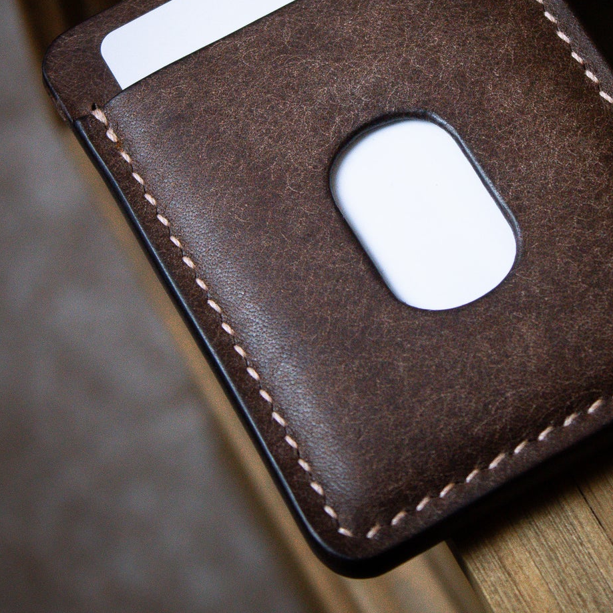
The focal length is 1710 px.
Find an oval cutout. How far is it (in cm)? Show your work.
Location: (423, 214)
Edges: (361, 133), (485, 294)
Span in the image = √((485 − 361)² + (294 − 133)²) = 203 px
True span ≈ 2.9 cm
Depth = focal length × true span ÷ span in the image = 1710 × 2.9 ÷ 203 = 24.4 cm
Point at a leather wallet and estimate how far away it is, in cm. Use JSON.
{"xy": [322, 298], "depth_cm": 23.4}
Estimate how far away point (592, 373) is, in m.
0.23
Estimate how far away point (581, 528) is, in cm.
24.2
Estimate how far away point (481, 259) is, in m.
0.24
